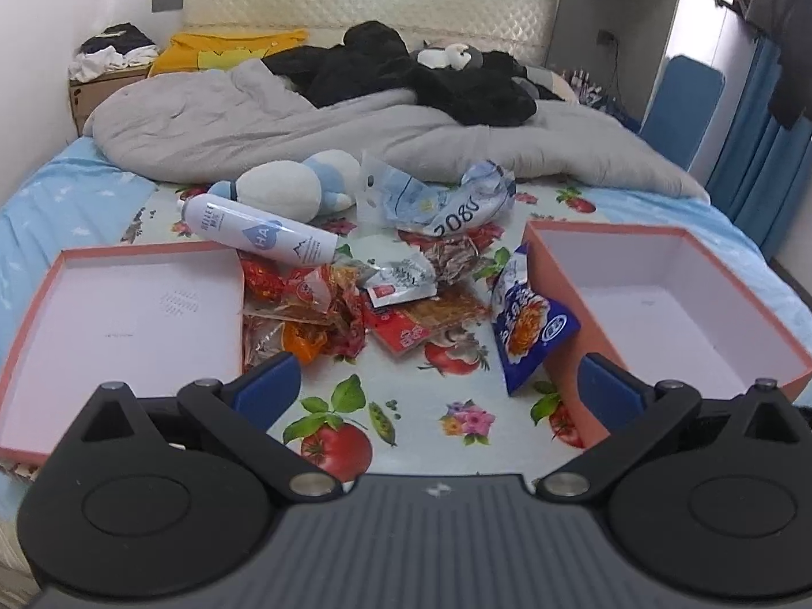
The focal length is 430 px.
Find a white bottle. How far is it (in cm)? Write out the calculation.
Location: (257, 235)
Opposite edges: (249, 252), (262, 210)
Apparent span = √((262 - 249)² + (252 - 210)²) = 44 px
Actual span ≈ 5.6 cm
Distance = focal length · actual span / apparent span = 430 · 5.6 / 44 = 54.7 cm
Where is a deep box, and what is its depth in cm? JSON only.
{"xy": [672, 310], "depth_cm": 63.4}
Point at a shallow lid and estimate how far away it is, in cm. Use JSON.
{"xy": [125, 321], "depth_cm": 43.0}
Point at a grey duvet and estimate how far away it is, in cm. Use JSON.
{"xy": [269, 125], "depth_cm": 82.2}
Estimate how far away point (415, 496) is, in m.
0.057
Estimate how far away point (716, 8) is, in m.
1.583
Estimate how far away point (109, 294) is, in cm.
45.6
